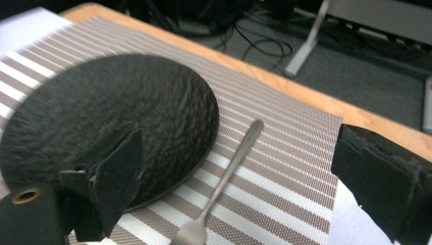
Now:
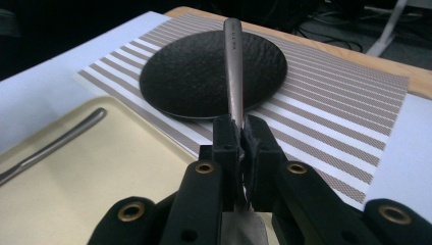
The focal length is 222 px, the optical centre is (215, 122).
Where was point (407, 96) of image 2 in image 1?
hidden
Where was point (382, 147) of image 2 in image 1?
[327, 228]
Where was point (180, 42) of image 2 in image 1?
[78, 68]
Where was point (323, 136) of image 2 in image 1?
[263, 217]
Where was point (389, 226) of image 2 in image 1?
on the gripper
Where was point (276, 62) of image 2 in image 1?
[206, 107]
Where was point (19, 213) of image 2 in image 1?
out of view
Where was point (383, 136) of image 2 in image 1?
[327, 210]
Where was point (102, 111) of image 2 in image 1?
out of view
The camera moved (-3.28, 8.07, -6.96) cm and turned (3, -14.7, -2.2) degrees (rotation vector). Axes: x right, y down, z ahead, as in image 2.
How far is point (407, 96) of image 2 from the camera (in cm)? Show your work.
Same point in image 1: hidden, so can't triangulate
Estimated depth ≈ 26.8 cm
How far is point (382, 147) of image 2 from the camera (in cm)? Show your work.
Same point in image 1: (327, 228)
Lens distortion: small
Without the rotation = (327, 228) rotated by (-3, 14.7, 2.2) degrees = (411, 271)
Disparity in y = 271 - 147 = 124 px
Pixels from centre = 271 - 122 = 149 px
Depth = (focal length × move down - pixels from centre × move ahead) / disparity = (222 × 8.07 - 149 × (-6.96)) / 124 = (1791.54 - (-1037.04)) / 124 = 2828.58 / 124 = 22.8 cm
